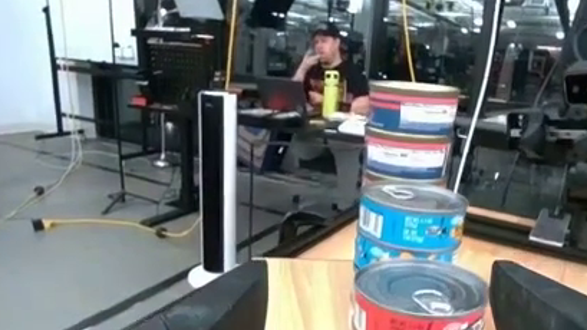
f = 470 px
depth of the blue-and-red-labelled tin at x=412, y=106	16.1 inches.
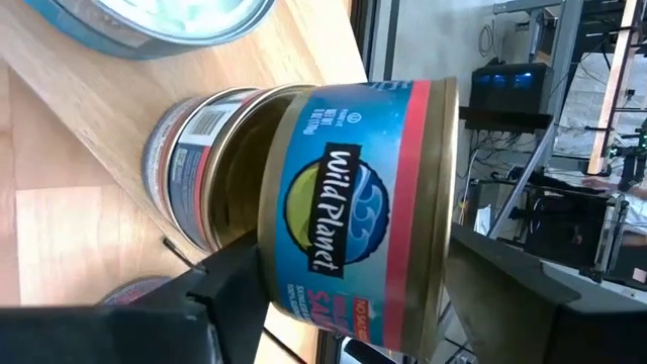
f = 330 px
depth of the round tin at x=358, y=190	3.1 inches.
